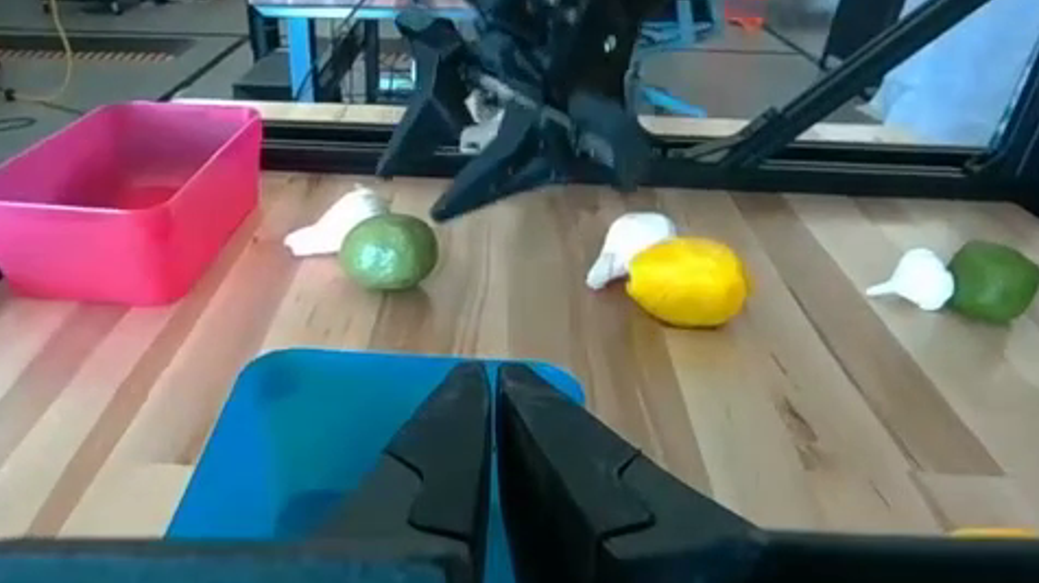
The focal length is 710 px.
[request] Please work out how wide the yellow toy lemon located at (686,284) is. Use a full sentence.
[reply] To fit around the yellow toy lemon located at (686,284), the fingers should spread 0.063 m.
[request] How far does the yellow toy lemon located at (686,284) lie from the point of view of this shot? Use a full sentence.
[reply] The depth of the yellow toy lemon located at (686,284) is 0.388 m.
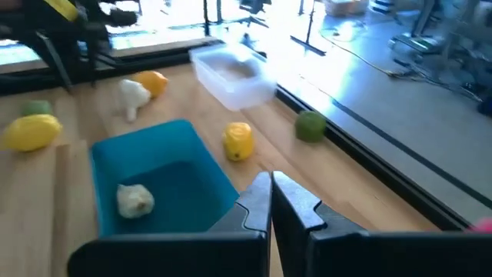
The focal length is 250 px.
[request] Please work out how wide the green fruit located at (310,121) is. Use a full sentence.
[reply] To fit around the green fruit located at (310,121), the fingers should spread 0.048 m.
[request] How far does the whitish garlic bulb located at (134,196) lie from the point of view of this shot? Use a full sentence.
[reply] The depth of the whitish garlic bulb located at (134,196) is 0.279 m.
